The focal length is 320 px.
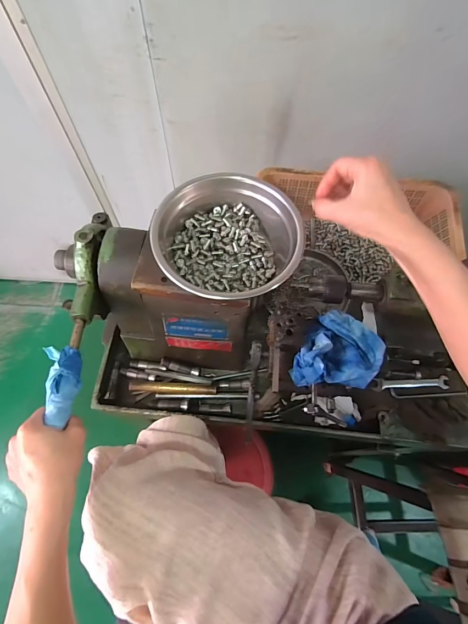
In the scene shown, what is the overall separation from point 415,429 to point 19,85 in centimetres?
104.6

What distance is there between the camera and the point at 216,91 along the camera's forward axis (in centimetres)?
66.3

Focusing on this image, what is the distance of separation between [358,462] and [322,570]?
0.941 meters

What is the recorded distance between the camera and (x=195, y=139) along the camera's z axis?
724mm

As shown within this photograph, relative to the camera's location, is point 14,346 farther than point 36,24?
Yes

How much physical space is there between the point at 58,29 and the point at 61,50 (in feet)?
0.115

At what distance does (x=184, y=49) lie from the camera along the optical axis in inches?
24.01

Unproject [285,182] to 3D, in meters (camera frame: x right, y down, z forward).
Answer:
(0.111, -0.279, 0.696)

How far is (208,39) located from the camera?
60.5cm

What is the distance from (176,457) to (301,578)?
0.632 feet

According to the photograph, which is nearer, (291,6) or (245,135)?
(291,6)

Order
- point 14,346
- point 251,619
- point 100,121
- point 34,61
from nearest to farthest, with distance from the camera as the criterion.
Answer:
1. point 251,619
2. point 34,61
3. point 100,121
4. point 14,346

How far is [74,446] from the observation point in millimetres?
355

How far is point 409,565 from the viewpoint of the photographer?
1083 mm

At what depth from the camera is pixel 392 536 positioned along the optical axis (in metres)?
1.108

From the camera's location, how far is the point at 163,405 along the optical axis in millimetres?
606

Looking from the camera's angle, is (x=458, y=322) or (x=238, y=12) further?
(x=238, y=12)

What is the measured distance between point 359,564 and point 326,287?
332mm

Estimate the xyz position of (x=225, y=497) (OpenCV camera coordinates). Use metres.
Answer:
(-0.010, 0.224, 0.392)

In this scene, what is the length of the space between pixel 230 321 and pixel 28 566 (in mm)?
334

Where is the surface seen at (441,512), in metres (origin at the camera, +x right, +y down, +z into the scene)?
(0.367, 0.354, 0.573)

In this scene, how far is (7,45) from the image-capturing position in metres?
0.602

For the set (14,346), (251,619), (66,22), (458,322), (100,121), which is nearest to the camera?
(458,322)
